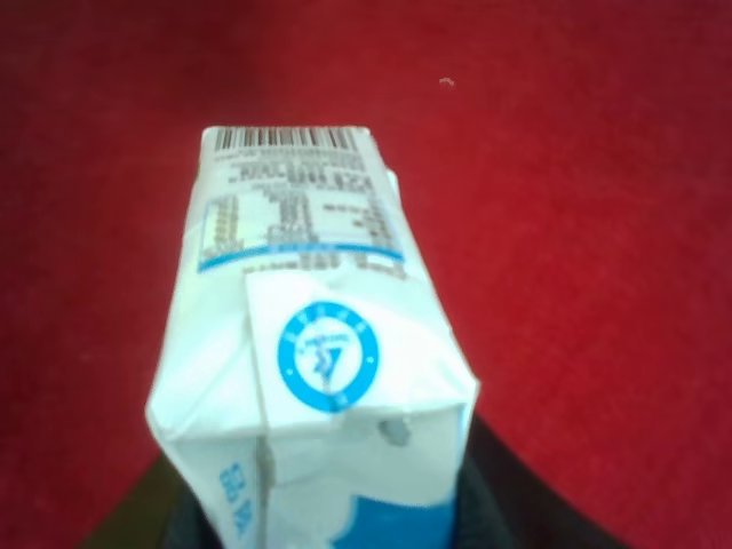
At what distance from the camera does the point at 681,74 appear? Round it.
Around 0.31 m
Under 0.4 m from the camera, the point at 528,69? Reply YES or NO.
YES
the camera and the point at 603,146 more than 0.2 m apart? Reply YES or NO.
YES
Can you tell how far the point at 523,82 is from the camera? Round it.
Around 0.31 m
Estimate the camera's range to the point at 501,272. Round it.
Around 0.33 m
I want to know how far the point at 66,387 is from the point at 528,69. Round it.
Around 0.25 m
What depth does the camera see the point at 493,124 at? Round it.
Around 0.31 m
